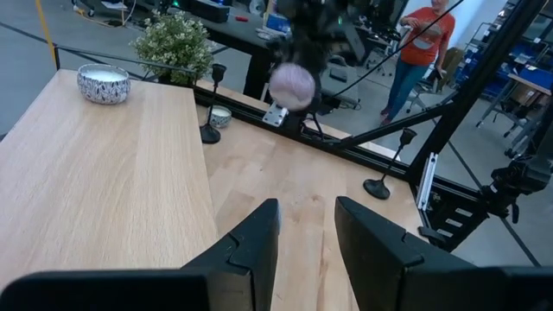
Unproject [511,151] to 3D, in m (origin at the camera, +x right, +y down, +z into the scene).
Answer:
(3.527, -0.104, 4.198)

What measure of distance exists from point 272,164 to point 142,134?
0.338 meters

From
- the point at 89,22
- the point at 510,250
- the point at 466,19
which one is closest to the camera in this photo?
the point at 510,250

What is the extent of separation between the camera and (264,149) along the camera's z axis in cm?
69.3

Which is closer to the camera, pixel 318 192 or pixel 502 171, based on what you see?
pixel 318 192

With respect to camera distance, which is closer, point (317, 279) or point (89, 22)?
point (317, 279)

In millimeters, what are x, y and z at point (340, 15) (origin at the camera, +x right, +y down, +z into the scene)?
(92, -214, 418)

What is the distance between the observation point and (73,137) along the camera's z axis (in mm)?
303

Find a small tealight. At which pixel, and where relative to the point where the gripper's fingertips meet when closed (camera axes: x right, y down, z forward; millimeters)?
[220,117], offset (-153, -119, 579)

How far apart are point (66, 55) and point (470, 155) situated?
4.702m

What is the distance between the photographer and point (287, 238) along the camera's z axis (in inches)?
18.70

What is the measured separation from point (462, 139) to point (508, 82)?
2023mm

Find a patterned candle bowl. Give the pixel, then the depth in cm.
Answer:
[104,84], 35.7 cm

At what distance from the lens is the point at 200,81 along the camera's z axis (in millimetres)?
854

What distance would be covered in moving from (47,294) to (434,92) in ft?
16.830

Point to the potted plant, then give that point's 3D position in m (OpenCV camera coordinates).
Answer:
[175, 45], at (-0.224, -0.246, 0.606)

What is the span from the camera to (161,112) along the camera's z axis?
402mm

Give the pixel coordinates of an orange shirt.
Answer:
[423,35]

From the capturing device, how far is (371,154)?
80.1cm

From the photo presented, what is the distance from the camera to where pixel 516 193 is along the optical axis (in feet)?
2.397

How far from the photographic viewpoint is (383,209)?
2.071 feet
